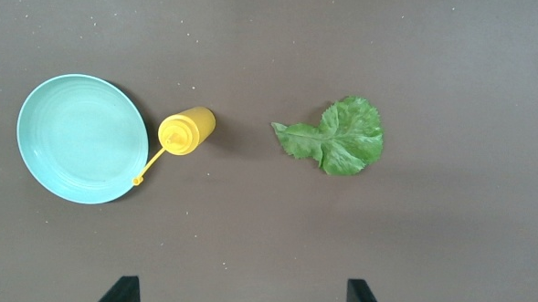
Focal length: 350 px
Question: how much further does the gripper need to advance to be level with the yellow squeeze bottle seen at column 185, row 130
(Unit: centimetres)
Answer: 24.2 centimetres forward.

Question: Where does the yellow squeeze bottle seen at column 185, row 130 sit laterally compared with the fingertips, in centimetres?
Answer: Looks like 8.1 centimetres to the left.

